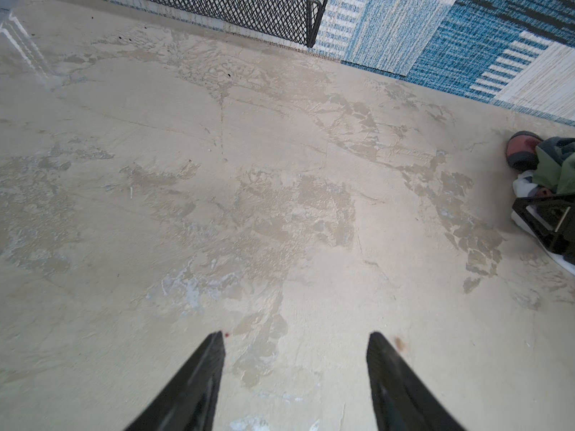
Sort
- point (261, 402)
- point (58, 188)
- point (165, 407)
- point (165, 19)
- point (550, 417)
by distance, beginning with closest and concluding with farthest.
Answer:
point (165, 407)
point (261, 402)
point (58, 188)
point (550, 417)
point (165, 19)

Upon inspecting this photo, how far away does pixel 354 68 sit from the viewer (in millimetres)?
400

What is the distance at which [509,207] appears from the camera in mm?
358

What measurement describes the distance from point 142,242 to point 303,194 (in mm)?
169

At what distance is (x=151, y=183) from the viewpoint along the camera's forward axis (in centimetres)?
25.0

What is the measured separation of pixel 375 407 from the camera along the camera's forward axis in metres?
0.089

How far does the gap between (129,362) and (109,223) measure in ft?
0.369

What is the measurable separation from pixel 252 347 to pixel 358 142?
272mm

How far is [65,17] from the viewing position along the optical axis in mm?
306

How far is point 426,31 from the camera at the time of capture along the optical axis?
37.6 centimetres

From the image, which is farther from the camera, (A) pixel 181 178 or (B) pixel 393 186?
(B) pixel 393 186

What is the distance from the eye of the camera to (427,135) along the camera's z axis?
37.6 centimetres

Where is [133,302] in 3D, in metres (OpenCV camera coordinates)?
(-0.129, 0.068, 0.209)

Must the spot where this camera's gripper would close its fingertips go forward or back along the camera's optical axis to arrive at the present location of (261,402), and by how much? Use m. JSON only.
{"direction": "forward", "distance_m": 0.107}

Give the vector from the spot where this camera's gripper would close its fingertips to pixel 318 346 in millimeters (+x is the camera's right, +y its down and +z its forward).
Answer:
(27, 65, 132)

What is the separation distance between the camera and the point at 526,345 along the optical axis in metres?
0.276

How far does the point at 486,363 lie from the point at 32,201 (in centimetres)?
46.9

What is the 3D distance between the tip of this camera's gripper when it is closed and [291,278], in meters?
0.150

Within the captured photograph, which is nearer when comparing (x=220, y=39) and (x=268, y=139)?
(x=268, y=139)

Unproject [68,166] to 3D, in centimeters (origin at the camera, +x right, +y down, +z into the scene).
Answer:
(-21.0, -4.4, 23.9)

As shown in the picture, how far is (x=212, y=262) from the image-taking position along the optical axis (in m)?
0.235

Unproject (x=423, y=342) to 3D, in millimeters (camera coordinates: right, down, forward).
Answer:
(142, 123, 250)

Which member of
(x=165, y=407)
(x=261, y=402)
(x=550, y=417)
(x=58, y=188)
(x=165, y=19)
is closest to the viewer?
(x=165, y=407)

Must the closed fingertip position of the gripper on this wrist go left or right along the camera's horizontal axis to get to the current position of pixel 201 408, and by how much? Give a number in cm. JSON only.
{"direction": "left", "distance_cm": 3.0}

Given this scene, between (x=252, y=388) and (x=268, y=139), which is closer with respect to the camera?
(x=252, y=388)

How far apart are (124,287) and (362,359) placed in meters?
0.222

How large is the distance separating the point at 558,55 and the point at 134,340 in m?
0.734
